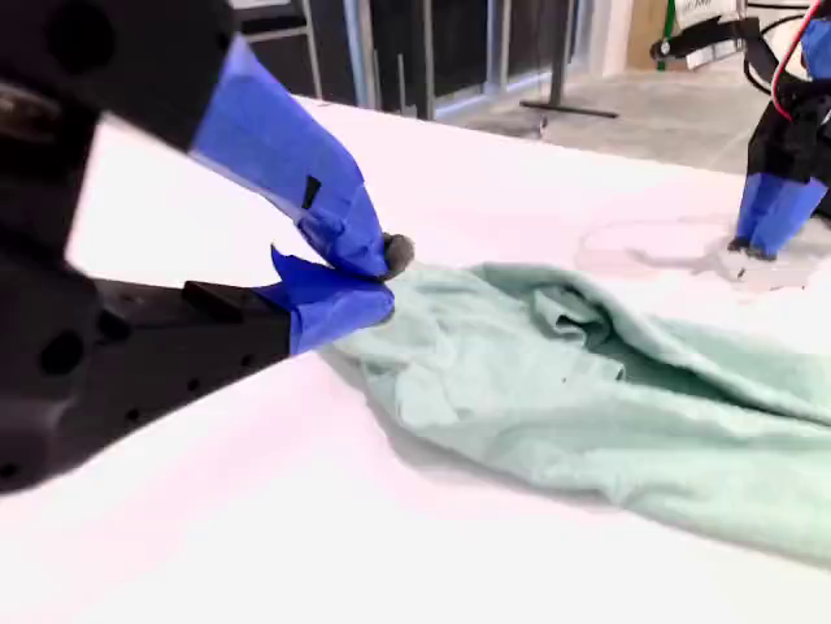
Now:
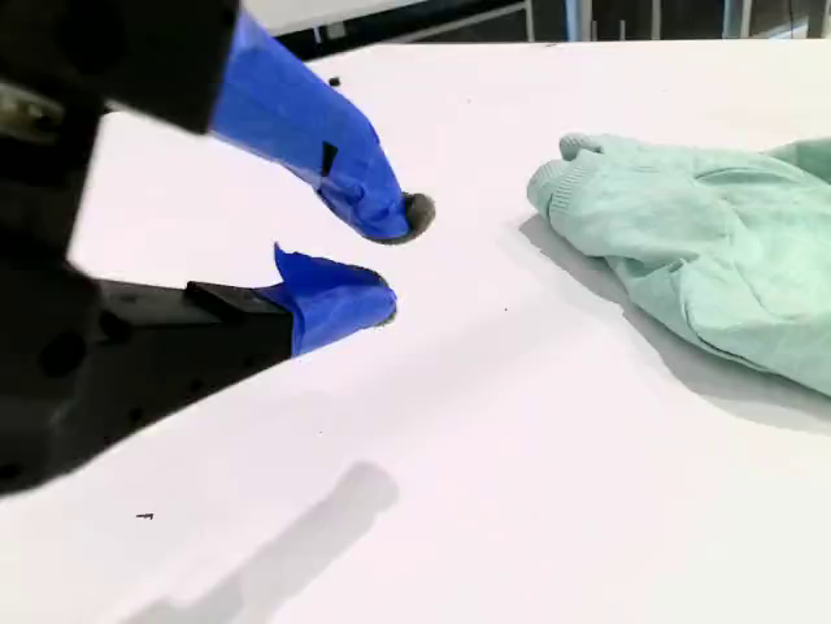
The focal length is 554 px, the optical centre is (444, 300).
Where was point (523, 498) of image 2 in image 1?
[278, 573]
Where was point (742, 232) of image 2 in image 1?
[441, 340]
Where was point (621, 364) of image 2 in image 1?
[359, 449]
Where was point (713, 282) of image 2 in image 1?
[418, 385]
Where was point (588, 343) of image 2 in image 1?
[337, 433]
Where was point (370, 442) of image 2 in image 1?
[149, 547]
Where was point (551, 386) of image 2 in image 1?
[306, 474]
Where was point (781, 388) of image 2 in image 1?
[455, 458]
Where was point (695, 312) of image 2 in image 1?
[403, 412]
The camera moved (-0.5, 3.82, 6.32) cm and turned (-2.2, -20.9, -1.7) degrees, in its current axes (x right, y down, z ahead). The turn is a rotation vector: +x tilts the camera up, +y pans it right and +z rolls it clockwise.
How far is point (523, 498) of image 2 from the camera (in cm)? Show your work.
In image 1: (278, 573)
Lens distortion: too large to triangulate
Estimated depth: about 13.3 cm
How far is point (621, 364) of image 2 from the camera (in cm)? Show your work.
In image 1: (359, 449)
Lens distortion: too large to triangulate
Estimated depth: about 17.0 cm
